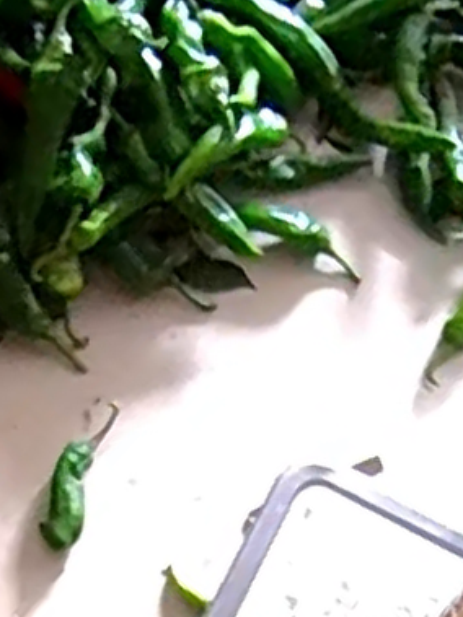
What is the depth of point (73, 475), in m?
0.653
